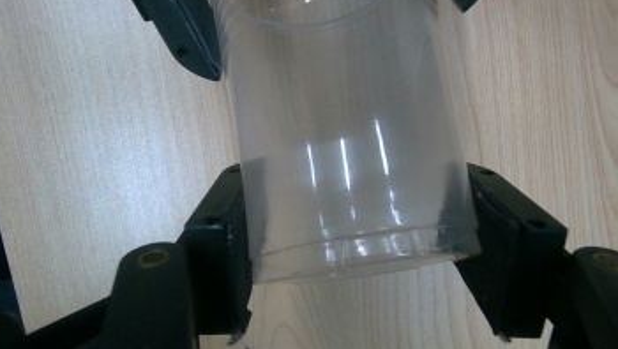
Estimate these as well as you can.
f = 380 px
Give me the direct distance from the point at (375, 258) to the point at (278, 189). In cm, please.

2.4 cm

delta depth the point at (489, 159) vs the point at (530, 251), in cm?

15.0 cm

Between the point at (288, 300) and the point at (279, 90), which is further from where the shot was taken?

the point at (288, 300)

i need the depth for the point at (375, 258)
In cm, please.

7.4 cm

